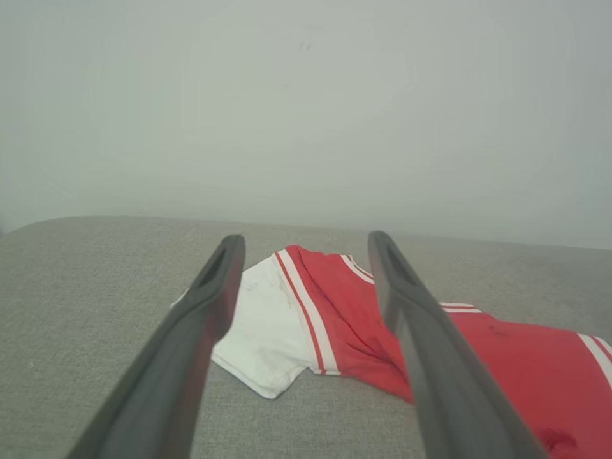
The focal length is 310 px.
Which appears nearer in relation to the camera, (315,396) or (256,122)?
(315,396)

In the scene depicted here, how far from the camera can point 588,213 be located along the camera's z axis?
0.66 m

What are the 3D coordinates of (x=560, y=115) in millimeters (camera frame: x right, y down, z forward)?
(489, -220, 558)

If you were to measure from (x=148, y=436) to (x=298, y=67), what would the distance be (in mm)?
561

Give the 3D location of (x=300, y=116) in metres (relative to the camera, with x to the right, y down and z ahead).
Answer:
(-0.010, -0.203, 0.557)

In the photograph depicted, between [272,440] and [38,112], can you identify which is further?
[38,112]

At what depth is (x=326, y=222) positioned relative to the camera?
656 millimetres

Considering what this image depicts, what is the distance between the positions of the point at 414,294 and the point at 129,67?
0.62 metres

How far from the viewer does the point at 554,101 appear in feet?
1.80

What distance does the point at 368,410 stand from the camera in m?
0.22

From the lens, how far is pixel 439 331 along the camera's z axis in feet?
0.23

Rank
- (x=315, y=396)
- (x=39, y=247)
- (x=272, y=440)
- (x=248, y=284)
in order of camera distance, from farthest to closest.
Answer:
(x=39, y=247)
(x=248, y=284)
(x=315, y=396)
(x=272, y=440)

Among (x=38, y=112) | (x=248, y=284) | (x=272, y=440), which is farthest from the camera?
(x=38, y=112)

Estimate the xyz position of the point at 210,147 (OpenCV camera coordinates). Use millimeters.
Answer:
(-178, -153, 583)

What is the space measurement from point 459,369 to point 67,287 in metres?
0.37

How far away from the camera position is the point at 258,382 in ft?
0.75

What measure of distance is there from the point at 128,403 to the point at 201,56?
575 mm

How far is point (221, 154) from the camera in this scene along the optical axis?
588 millimetres

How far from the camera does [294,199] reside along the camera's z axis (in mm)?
632

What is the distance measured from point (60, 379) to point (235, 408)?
13.0cm

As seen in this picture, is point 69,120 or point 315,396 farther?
point 69,120

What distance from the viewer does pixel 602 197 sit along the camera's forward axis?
63.8cm

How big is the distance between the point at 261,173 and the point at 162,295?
1.138ft
